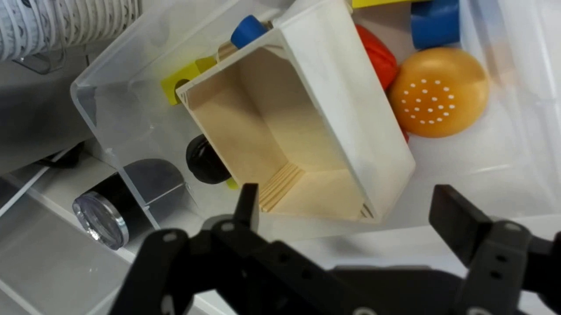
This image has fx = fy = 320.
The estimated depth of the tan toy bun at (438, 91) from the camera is 23.2 cm.
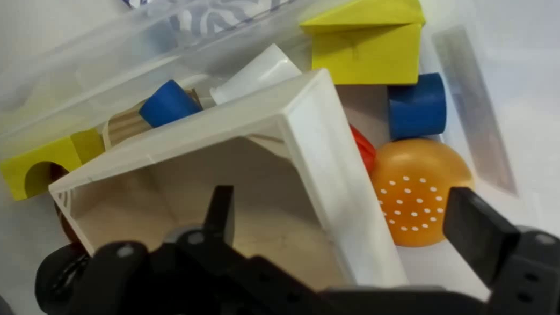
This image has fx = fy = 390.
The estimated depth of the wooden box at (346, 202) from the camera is 16.1 cm.
